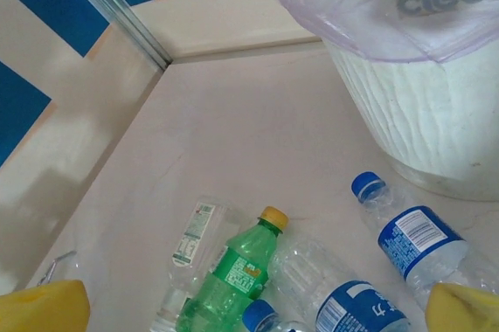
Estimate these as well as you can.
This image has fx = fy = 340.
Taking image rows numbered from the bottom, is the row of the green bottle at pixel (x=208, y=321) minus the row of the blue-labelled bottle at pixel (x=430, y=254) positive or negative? Negative.
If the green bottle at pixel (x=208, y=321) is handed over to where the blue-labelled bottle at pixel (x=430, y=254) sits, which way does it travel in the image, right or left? Right.
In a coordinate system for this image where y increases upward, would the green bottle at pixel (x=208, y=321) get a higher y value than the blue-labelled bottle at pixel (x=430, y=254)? No.
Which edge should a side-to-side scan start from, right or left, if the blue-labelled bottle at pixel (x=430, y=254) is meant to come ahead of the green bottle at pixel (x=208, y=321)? Right.
